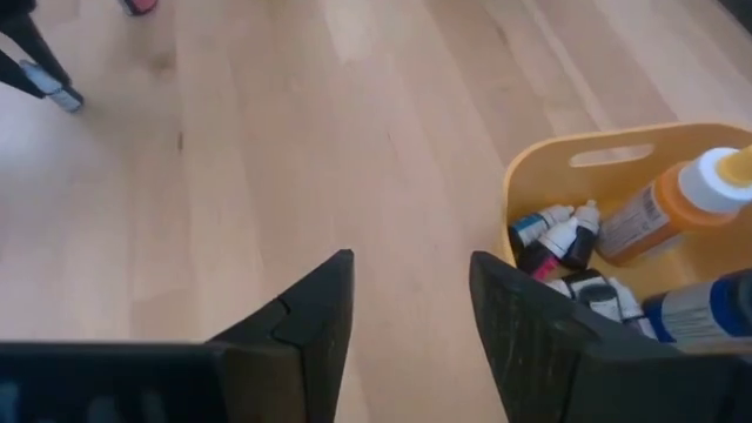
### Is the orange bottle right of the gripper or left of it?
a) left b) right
b)

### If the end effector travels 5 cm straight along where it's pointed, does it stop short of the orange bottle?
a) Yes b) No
a)

